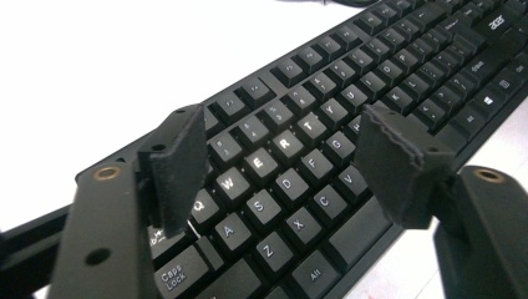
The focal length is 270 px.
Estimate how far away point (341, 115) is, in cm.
16.2
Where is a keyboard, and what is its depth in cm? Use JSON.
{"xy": [288, 233], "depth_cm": 13.1}
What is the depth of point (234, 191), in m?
0.14
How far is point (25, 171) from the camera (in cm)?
15.4
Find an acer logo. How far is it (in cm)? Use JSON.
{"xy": [496, 23], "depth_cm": 22.4}
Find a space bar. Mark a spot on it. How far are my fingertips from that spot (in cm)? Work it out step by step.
Where the fingertips would meet: at (276, 137), depth ≈ 10.8 cm
Space bar: at (367, 224), depth ≈ 13.5 cm
Ahead = object depth - fingertip depth = 13.5 - 10.8 = 2.7 cm
Right of the fingertips ≈ 4.7 cm
Down from the fingertips ≈ 4.2 cm
Total distance = √(ahead² + right² + down²) = √(2.7² + 4.7² + 4.2²) = 6.9 cm
